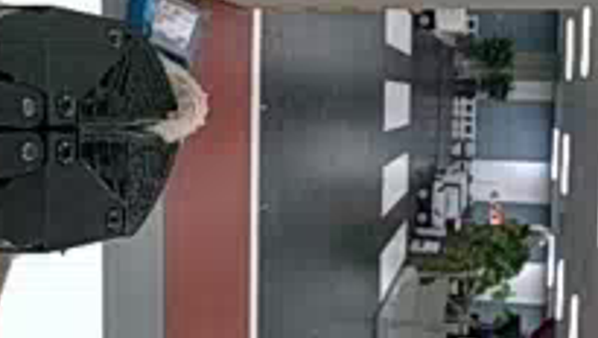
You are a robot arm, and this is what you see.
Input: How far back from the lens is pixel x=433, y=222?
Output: About 31.3 ft from the camera.
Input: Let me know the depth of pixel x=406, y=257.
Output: Approximately 28.6 ft.
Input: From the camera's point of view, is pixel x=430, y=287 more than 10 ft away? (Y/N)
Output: Y
